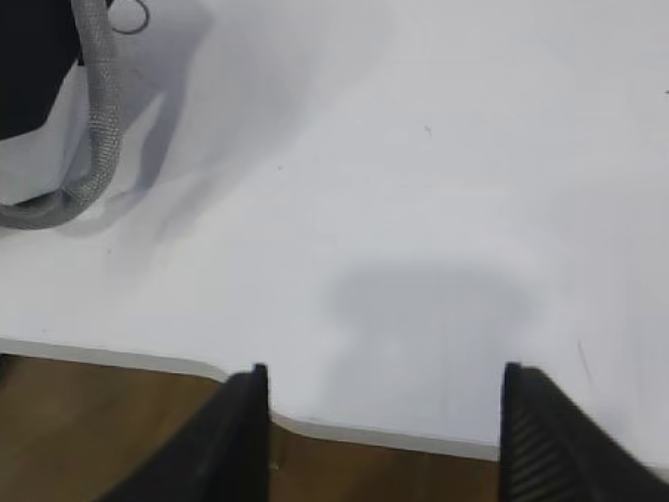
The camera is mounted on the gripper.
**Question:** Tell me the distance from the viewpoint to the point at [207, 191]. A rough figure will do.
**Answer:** About 43 centimeters.

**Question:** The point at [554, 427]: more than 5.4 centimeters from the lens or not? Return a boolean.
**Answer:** True

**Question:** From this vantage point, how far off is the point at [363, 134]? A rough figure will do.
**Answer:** About 45 centimeters.

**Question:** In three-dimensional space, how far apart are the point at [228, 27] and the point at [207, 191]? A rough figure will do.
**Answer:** About 16 centimeters.

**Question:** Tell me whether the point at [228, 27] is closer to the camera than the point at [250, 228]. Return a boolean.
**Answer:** False

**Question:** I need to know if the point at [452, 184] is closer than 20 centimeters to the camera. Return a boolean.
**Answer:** False

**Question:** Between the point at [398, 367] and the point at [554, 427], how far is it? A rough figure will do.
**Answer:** About 26 centimeters.

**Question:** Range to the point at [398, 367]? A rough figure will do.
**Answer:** About 35 centimeters.

